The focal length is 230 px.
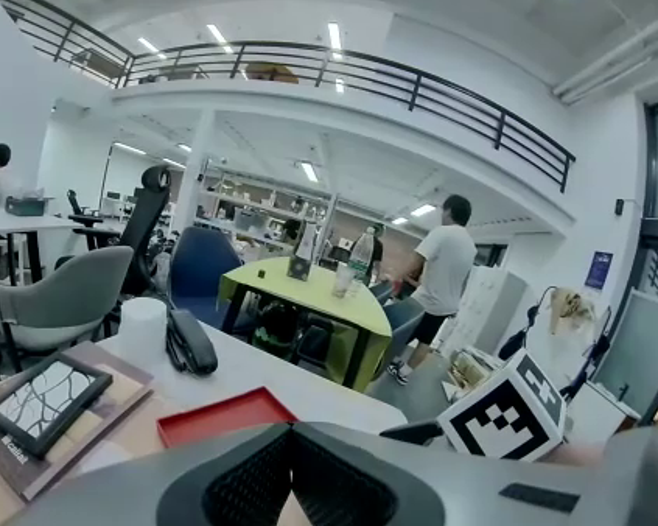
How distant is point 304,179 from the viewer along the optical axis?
520.9cm

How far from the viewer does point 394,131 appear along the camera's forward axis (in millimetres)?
2833

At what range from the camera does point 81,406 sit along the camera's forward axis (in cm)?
14.6

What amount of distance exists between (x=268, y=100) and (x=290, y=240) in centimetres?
193.6

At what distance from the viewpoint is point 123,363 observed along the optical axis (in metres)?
0.25

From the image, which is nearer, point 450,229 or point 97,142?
point 450,229

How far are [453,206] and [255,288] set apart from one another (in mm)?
1756

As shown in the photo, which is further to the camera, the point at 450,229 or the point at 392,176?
the point at 392,176

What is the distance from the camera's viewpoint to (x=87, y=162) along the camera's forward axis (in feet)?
10.22

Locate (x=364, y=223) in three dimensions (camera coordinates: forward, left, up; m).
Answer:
(5.153, -0.768, 0.855)

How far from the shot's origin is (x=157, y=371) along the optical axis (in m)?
0.31

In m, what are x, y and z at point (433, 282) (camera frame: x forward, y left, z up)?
(1.815, -0.818, -0.133)

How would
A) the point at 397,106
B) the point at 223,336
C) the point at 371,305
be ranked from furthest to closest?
the point at 397,106 → the point at 371,305 → the point at 223,336

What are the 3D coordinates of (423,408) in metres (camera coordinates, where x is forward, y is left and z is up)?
(1.636, -0.808, -1.126)

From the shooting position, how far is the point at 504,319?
3.36 metres

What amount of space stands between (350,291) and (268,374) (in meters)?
0.64

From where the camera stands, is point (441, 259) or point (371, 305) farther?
point (441, 259)

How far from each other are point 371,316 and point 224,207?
132.27 inches

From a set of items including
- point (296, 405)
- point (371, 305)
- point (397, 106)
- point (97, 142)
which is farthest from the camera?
point (97, 142)

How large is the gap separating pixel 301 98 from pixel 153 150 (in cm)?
359.1

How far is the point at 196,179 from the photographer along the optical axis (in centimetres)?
299.1

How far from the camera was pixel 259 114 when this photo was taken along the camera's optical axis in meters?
2.95

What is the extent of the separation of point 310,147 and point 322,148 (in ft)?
0.88
